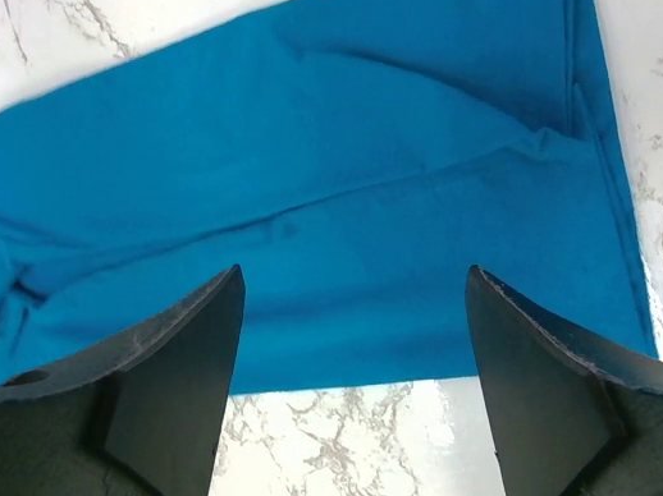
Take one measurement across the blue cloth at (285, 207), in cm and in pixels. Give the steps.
Real span ≈ 22.1 cm
Endpoints: (264, 11), (306, 386)
Span in pixels = √((306 - 264)² + (386 - 11)²) = 377 px
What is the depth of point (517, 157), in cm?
23.9
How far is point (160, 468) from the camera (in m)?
0.087
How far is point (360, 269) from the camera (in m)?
0.279
